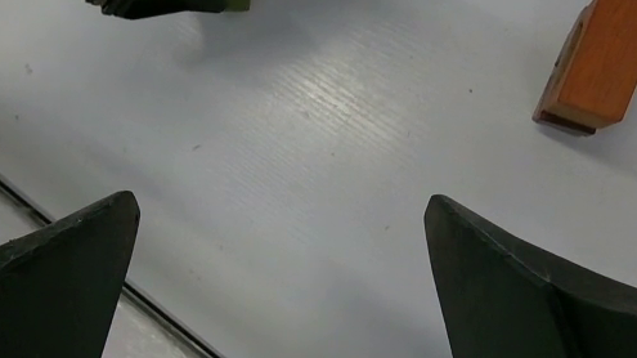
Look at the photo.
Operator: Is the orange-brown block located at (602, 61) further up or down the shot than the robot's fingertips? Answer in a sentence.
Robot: In the shot, the orange-brown block located at (602, 61) appears further up.
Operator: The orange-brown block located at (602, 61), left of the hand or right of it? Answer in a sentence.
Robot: To grasp the orange-brown block located at (602, 61), the jaws have to slide right.
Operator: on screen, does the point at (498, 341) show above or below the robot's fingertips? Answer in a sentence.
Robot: In the frame, the point at (498, 341) is below the robot's fingertips.
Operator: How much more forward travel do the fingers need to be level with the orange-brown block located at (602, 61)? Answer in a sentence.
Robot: The approach-axis offset between the TCP and the orange-brown block located at (602, 61) is 10.2 centimetres.
